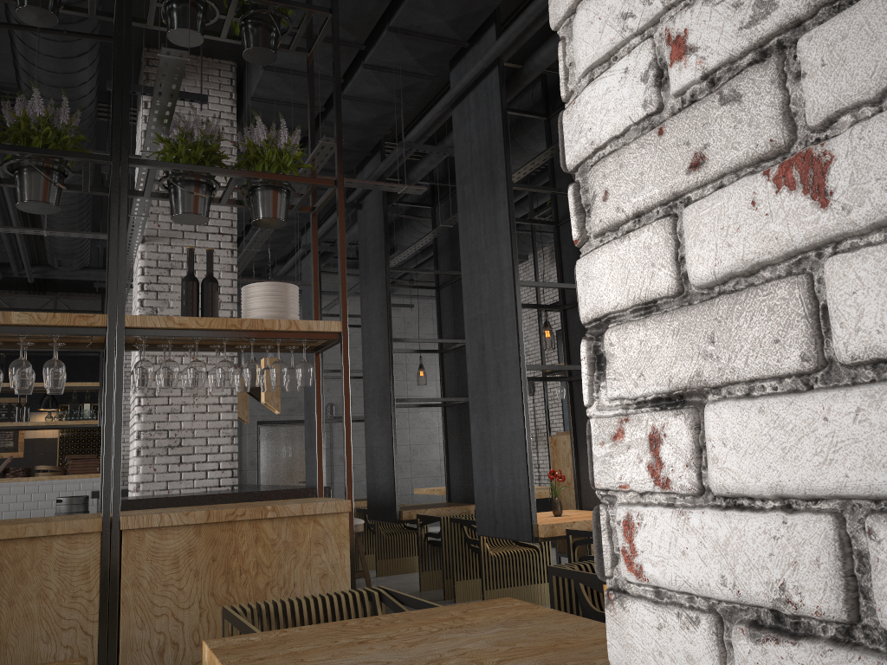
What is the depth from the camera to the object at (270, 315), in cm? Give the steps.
Edge pixels: (241, 315), (299, 316)
Actual span across the line of sight ≈ 34.4 cm
Span in pixels = sqrt((299 - 241)^2 + (316 - 315)^2) = 58 px
Focal length ≈ 770 px
Depth = focal length * actual span / span in pixels = 770 * 34.4 / 58 = 456.7 cm
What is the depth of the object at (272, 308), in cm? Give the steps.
Edge pixels: (243, 306), (299, 307)
Actual span across the line of sight ≈ 33.4 cm
Span in pixels = sqrt((299 - 243)^2 + (307 - 306)^2) = 56 px
Depth = focal length * actual span / span in pixels = 770 * 33.4 / 56 = 459.2 cm
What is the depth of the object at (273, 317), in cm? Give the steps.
Edge pixels: (242, 315), (299, 318)
Actual span across the line of sight ≈ 33.7 cm
Span in pixels = sqrt((299 - 242)^2 + (318 - 315)^2) = 57 px
Depth = focal length * actual span / span in pixels = 770 * 33.7 / 57 = 455.2 cm
